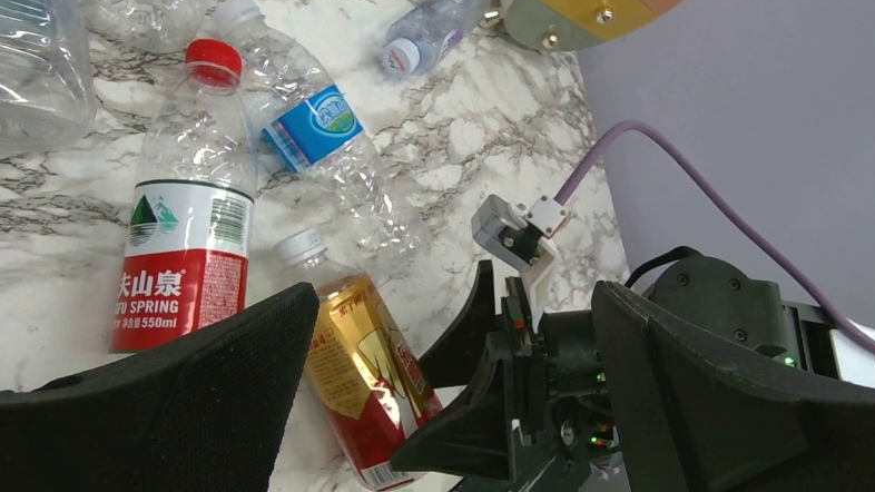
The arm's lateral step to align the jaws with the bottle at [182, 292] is 14.3 cm to the left.
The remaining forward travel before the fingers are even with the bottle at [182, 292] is 5.3 cm.
